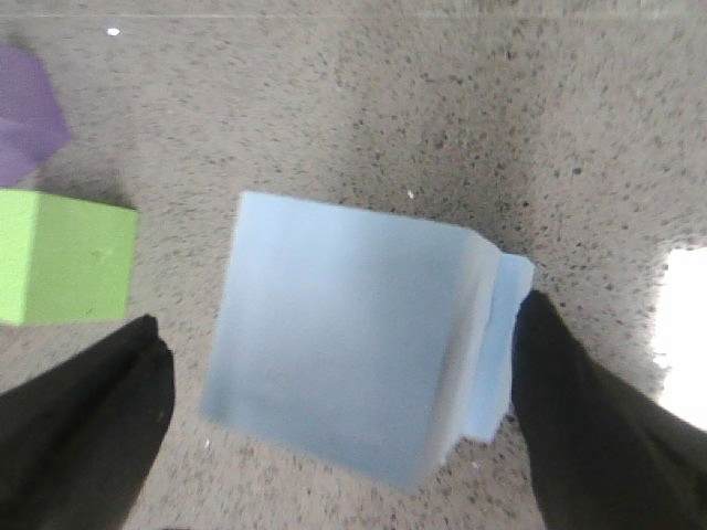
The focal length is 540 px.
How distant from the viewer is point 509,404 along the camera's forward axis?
21.9cm

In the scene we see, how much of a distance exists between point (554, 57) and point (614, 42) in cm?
2.3

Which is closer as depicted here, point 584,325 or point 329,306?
point 329,306

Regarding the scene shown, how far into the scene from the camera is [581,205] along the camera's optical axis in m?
0.21

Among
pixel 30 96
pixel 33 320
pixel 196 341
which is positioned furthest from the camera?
pixel 30 96

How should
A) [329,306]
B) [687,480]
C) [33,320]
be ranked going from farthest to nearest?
[33,320]
[329,306]
[687,480]

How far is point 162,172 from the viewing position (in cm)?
29.3

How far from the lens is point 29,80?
310 millimetres

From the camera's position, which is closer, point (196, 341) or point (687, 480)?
point (687, 480)

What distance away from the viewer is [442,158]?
0.779 ft

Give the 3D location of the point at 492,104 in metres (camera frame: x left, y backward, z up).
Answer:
(-0.059, -0.231, 0.058)

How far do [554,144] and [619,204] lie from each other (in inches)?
1.36

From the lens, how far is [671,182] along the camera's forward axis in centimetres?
20.5

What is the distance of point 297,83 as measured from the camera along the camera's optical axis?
26.7 centimetres

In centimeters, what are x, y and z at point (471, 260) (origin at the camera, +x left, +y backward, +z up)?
(-2.6, -11.9, -0.4)

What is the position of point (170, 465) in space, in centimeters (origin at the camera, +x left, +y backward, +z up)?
(9.3, -27.6, -11.4)

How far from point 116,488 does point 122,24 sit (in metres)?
0.29

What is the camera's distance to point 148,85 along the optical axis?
0.987ft

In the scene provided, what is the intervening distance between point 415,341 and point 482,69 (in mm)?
157

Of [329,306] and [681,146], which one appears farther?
[681,146]

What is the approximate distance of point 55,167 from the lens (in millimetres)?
321

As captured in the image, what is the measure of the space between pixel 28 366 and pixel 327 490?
0.639 feet

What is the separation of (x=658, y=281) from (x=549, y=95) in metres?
0.08
